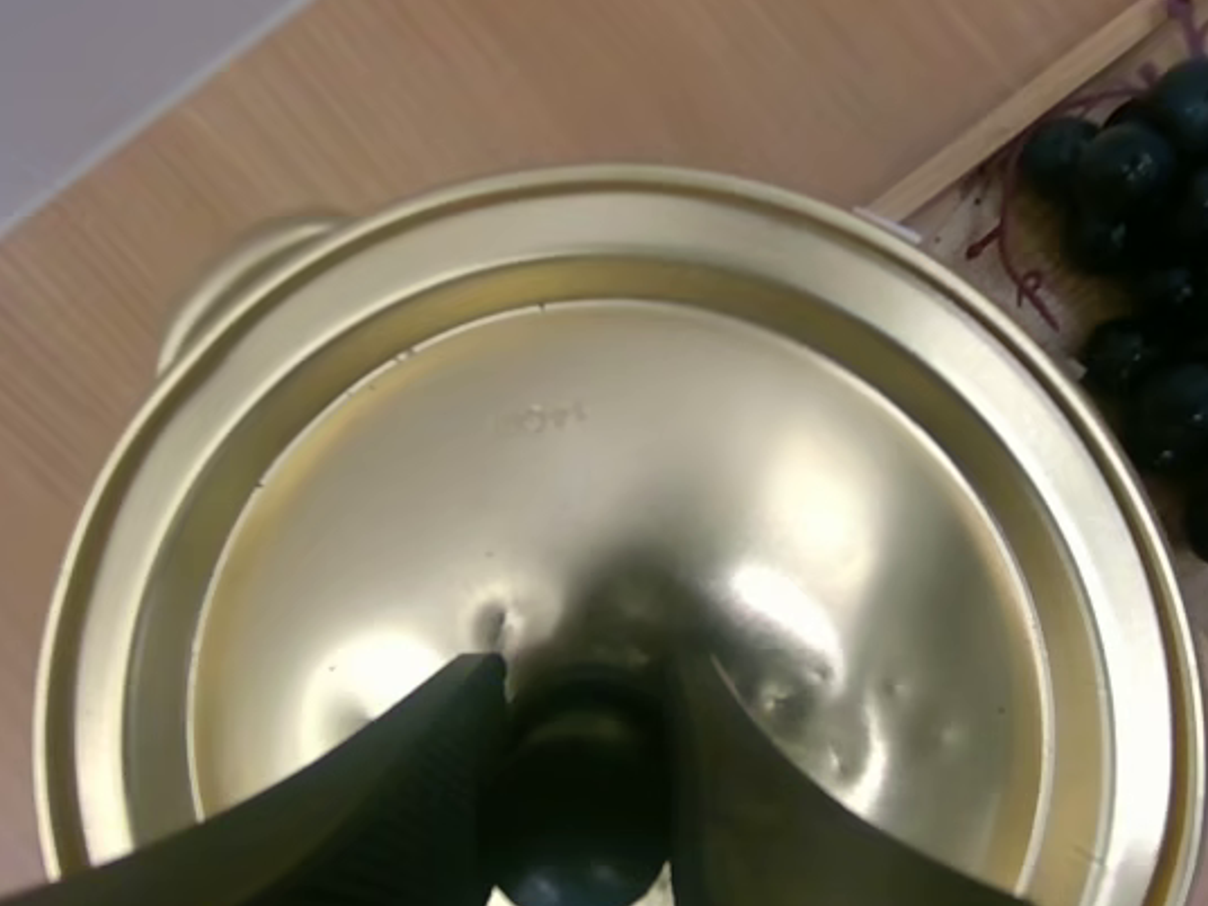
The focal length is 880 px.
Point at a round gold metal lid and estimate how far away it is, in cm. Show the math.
Pixel: (605, 413)
Endpoints: (99, 489), (1180, 617)
Span in the image = sqrt((1180 - 99)**2 + (617 - 489)**2) = 1089 px
Actual span ~ 16.0 cm
Depth = focal length * actual span / span in the image = 880 * 16.0 / 1089 = 12.9 cm
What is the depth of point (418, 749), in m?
0.093
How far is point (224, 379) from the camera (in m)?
0.131
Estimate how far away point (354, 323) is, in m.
0.132
